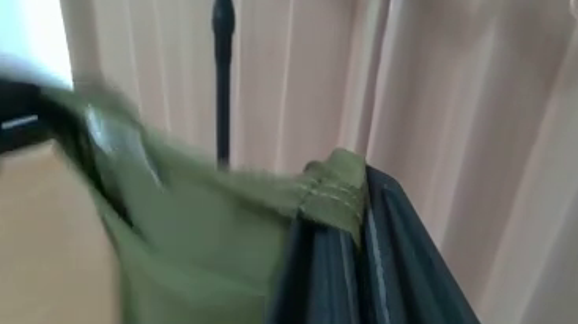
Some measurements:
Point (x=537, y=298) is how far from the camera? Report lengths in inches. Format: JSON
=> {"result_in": 32.9}
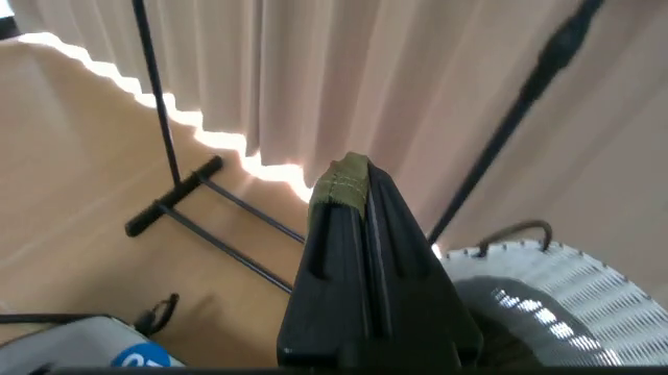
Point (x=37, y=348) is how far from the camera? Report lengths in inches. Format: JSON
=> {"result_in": 21.7}
